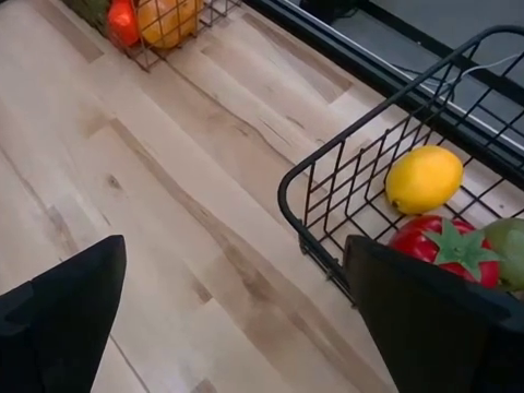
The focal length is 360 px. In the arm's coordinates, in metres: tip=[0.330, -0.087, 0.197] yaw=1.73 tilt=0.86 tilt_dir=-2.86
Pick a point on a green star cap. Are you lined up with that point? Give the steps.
Green star cap: at (453, 248)
Where the gripper would land if lowered straight down: (257, 334)
Gap right in the picture ≈ 0.136 m
Gap up in the picture ≈ 0.046 m
Picture right, in the arm's axes = (cos(yaw), sin(yaw)) = (cos(1.73), sin(1.73)) = (-0.159, 0.987)
Picture up, in the arm's axes = (-sin(yaw), cos(yaw)) = (-0.987, -0.159)
Move = gap right × picture right + gap up × picture up = 0.136 × (-0.159, 0.987) + 0.046 × (-0.987, -0.159) = (-0.067, 0.127) m
Target = tip + move = (0.330, -0.087) + (-0.067, 0.127) = (0.263, 0.040) m
Distance to move = √((-0.067)² + 0.127²) = 0.144 m
Lined up (within 0.02 m)? 0.144 ≥ 0.02, so no
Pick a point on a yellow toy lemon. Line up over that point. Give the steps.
Yellow toy lemon: at (423, 179)
Where the gripper would land if lowered straight down: (257, 334)
Gap right in the picture ≈ 0.139 m
Gap up in the picture ≈ 0.109 m
Picture right, in the arm's axes = (cos(yaw), sin(yaw)) = (cos(1.73), sin(1.73)) = (-0.159, 0.987)
Picture up, in the arm's axes = (-sin(yaw), cos(yaw)) = (-0.987, -0.159)
Move = gap right × picture right + gap up × picture up = 0.139 × (-0.159, 0.987) + 0.109 × (-0.987, -0.159) = (-0.130, 0.120) m
Target = tip + move = (0.330, -0.087) + (-0.130, 0.120) = (0.200, 0.033) m
Distance to move = √((-0.130)² + 0.120²) = 0.177 m
Lined up to begin with (within 0.02 m)? 0.177 ≥ 0.02, so no
